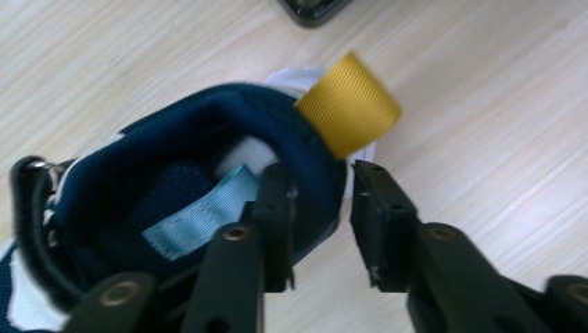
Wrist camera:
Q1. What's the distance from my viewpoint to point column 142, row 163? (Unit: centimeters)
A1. 11.7 cm

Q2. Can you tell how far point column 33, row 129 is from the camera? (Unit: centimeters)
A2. 18.1 cm

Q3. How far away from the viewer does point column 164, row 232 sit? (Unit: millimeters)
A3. 115 mm

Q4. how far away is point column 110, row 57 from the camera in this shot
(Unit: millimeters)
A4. 177 mm

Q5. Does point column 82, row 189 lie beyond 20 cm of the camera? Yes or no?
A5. No

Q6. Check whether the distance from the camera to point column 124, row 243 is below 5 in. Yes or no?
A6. Yes

